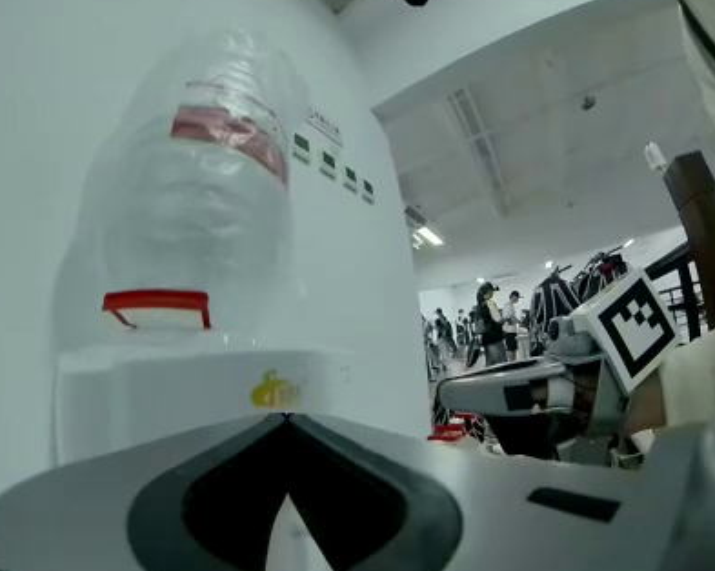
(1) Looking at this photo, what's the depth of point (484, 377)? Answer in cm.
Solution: 20.9 cm.
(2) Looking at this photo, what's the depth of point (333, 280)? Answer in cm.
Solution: 82.3 cm.
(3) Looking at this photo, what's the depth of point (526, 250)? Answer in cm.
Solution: 574.1 cm.
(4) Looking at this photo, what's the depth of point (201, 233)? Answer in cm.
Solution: 22.4 cm.
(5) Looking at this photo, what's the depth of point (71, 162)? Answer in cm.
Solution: 26.2 cm.
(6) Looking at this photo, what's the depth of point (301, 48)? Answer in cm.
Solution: 101.1 cm.
